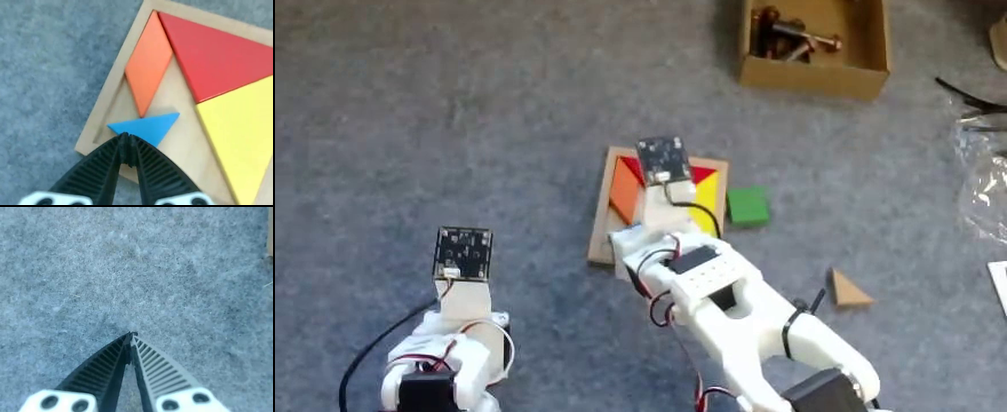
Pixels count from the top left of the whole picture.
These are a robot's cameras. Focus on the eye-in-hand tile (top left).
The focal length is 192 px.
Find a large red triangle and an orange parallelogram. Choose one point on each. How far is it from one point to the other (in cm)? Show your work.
Large red triangle: at (217, 55), depth: about 12.2 cm
Orange parallelogram: at (148, 64), depth: about 12.9 cm
Difference across the image: about 4.4 cm
Depth difference = 12.9 - 12.2 = 0.7 cm
Straight-line distance = sqrt(difference across the image^2 + depth difference^2) = sqrt(4.4^2 + 0.7^2) = 4.5 cm
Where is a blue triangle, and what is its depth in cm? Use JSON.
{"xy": [147, 125], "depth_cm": 12.3}
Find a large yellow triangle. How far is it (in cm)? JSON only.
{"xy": [238, 136], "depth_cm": 11.4}
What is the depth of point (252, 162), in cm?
11.1
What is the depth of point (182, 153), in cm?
12.4
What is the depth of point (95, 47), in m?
0.147
